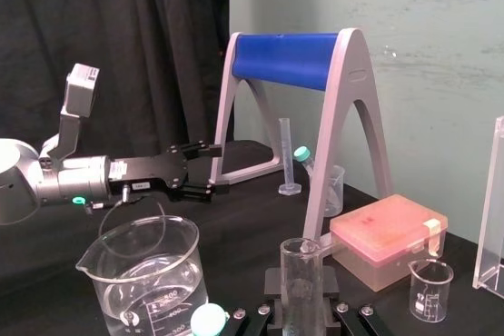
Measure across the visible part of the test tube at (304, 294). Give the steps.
Physical size ≈ 1.7 cm
Opposite edges: (280, 295), (322, 294)
Apparent size = √((322 − 280)² + (295 − 294)²) = 42 px
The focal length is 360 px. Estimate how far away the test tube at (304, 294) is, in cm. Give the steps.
Distance = focal length × physical size ÷ apparent size = 360 × 1.7 ÷ 42 = 14.6 cm
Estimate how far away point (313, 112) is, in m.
1.124
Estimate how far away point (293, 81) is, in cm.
47.9
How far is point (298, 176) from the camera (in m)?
0.698
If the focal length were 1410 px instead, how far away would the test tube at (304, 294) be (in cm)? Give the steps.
Distance = focal length × physical size ÷ apparent size = 1410 × 1.7 ÷ 42 = 57.1 cm
